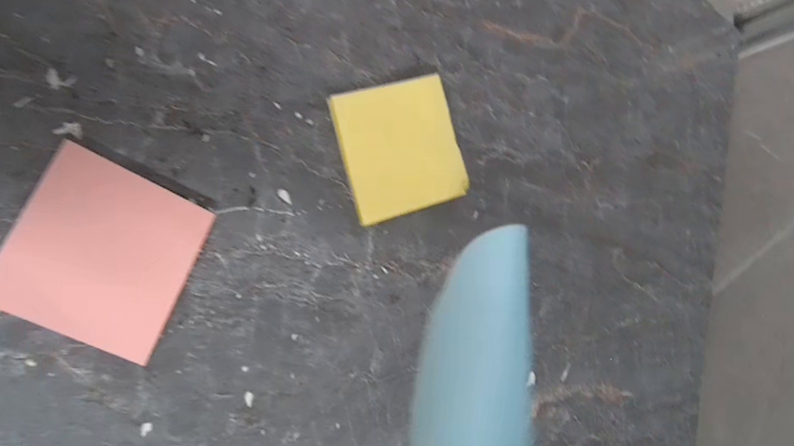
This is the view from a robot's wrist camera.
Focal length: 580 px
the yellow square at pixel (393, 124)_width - 3.0 inches
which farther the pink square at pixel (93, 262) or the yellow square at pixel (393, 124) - The yellow square
